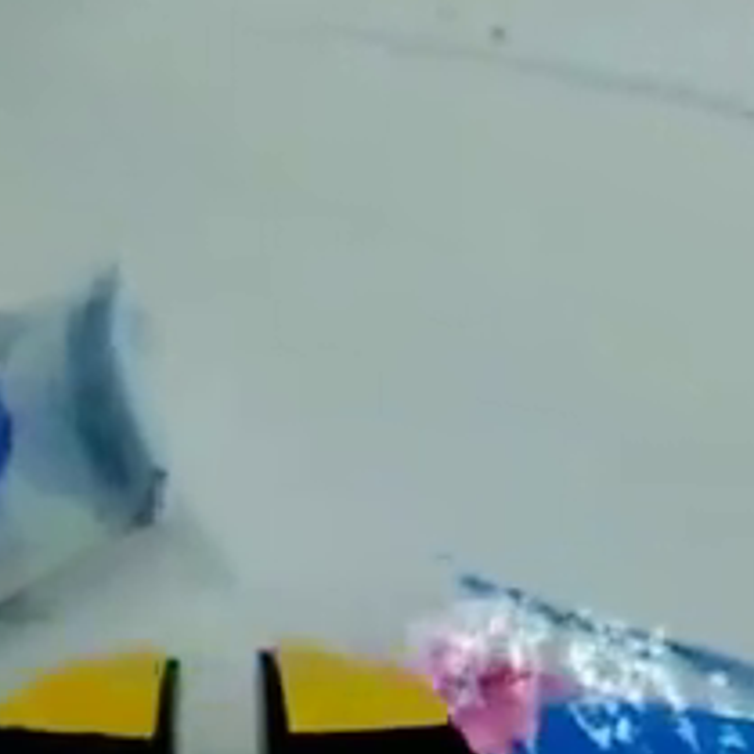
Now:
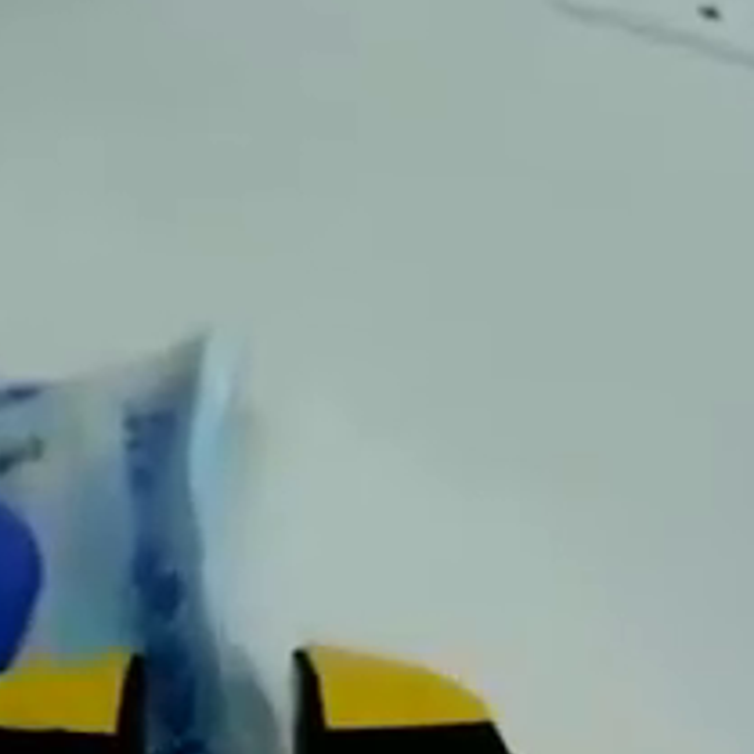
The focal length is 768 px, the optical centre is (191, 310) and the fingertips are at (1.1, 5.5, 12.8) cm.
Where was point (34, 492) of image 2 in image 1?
[6, 382]
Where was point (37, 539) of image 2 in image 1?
[8, 411]
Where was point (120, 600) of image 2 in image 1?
[71, 450]
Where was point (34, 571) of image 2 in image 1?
[6, 429]
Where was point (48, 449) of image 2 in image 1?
[13, 354]
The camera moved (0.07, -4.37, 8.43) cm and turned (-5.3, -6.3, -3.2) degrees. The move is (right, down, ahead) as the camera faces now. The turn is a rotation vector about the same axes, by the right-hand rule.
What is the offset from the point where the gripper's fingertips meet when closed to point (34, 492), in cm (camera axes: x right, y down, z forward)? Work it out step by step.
In image 1: (6, 382)
Lens distortion: small
Without the rotation = (6, 382) rotated by (5.3, 6.3, 3.2) degrees = (92, 302)
Disparity in y = 302 - 492 = -190 px
Pixels from centre = 302 - 310 = -8 px
Depth = (focal length · move down - pixels from centre · move ahead) / disparity = (768 · (-4.37) - (-8) · 8.43) / (-190) = (-3356.16 - (-67.44)) / (-190) = -3288.72 / (-190) = 17.3 cm
Right of the camera ≈ -3.7 cm
Down from the camera ≈ 4.2 cm
From the fingertips = (right, down, depth) - fingertips = (-3.7, 4.2, 17.3) - (1.1, 5.5, 12.8) = (-4.8, -1.3, 4.5) cm
Would the fingertips close on that exact spot? no
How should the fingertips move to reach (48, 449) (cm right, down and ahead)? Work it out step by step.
In image 1: (13, 354)
Lens distortion: small
Without the rotation = (13, 354) rotated by (5.3, 6.3, 3.2) degrees = (100, 275)
Disparity in y = 275 - 449 = -174 px
Pixels from centre = 275 - 310 = -35 px
Depth = (focal length · move down - pixels from centre · move ahead) / disparity = (768 · (-4.37) - (-35) · 8.43) / (-174) = (-3356.16 - (-295.05)) / (-174) = -3061.11 / (-174) = 17.6 cm
Right of the camera ≈ -3.4 cm
Down from the camera ≈ 3.3 cm
From the fingertips = (right, down, depth) - fingertips = (-3.4, 3.3, 17.6) - (1.1, 5.5, 12.8) = (-4.5, -2.2, 4.8) cm
Would the fingertips close on that exact spot? no
